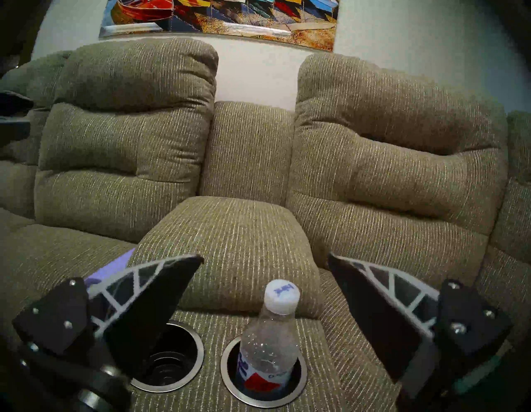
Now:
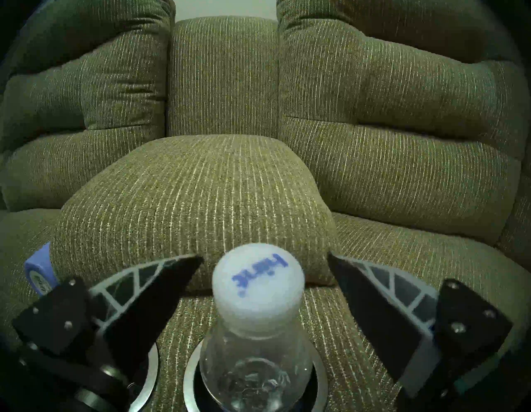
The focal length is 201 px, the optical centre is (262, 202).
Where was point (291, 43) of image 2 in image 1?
[303, 137]
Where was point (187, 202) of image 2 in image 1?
[232, 253]
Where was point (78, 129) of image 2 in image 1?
[127, 173]
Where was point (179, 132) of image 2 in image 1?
[210, 191]
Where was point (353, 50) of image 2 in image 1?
[348, 150]
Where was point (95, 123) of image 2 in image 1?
[147, 175]
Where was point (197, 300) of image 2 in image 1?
[227, 317]
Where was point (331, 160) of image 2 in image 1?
[324, 229]
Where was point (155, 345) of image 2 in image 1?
[201, 341]
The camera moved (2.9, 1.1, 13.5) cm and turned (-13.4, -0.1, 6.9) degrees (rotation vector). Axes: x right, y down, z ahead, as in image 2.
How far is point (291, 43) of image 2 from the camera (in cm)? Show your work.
Match in image 1: (303, 137)
Lens distortion: too large to triangulate
Depth ≈ 42.0 cm
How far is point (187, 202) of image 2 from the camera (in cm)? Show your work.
Match in image 1: (232, 253)
Lens distortion: small
Corrected for the turn = (232, 253) rotated by (13.4, 0.1, -6.9) degrees = (237, 208)
Disparity in x = 237 - 187 = 50 px
Pixels from centre = 237 - 262 = -25 px
Depth = (focal length * move right - pixels from centre * move ahead) / disparity = (201 * 2.9 - (-25) * 13.5) / 50 = (582.9 - (-337.5)) / 50 = 920.4 / 50 = 18.4 cm
